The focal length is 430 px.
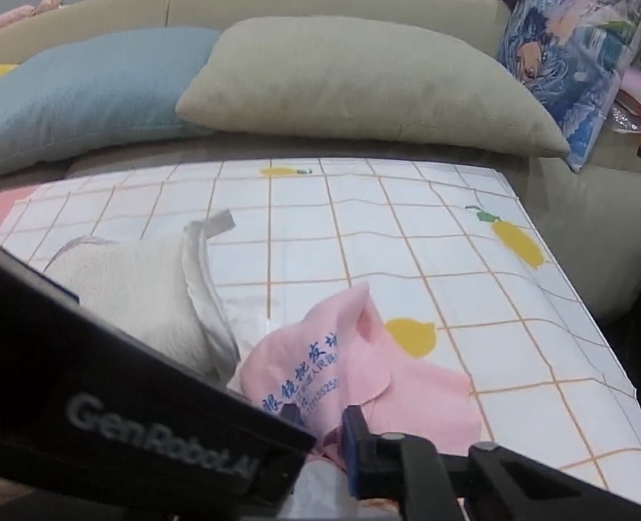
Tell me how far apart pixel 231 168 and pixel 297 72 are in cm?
12.7

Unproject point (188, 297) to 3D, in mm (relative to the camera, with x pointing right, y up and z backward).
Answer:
(-47, -13, -150)

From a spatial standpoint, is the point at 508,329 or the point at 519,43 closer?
the point at 508,329

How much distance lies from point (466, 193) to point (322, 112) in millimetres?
166

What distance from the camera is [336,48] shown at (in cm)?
46.1

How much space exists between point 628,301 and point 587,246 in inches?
6.48

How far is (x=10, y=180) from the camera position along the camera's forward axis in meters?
0.455

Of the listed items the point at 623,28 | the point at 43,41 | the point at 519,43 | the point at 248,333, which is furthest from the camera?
the point at 43,41

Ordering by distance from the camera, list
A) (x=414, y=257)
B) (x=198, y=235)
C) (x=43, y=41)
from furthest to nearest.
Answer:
(x=43, y=41) > (x=414, y=257) > (x=198, y=235)

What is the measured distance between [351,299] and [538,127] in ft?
1.291

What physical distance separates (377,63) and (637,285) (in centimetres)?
53.9

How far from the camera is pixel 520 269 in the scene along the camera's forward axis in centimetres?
28.6

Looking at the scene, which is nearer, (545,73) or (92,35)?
(545,73)

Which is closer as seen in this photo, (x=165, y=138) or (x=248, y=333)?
(x=248, y=333)

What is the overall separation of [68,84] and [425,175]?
43.7 cm

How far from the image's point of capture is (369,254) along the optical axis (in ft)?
0.932

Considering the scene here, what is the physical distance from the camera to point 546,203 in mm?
515

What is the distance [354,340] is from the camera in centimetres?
17.7

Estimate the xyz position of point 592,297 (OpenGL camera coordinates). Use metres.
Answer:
(0.430, -0.045, -0.581)

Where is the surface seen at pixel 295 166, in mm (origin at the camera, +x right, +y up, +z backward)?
(-23, 89, -401)

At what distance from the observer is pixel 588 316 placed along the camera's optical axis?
27.9cm

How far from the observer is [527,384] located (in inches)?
7.57

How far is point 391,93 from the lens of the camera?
0.422m
